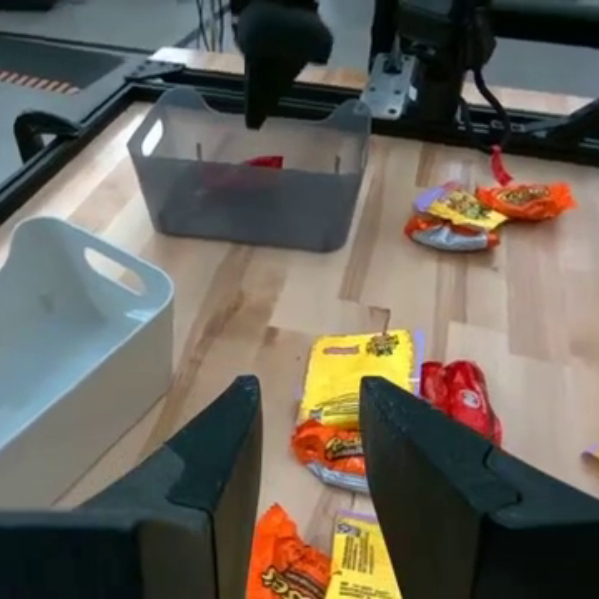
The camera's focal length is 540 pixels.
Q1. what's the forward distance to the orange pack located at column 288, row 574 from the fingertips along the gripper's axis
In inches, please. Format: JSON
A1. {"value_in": 4.2}

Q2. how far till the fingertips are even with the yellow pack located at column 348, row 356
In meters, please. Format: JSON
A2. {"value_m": 0.237}

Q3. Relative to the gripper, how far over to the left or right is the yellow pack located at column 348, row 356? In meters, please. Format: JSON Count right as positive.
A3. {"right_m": 0.047}

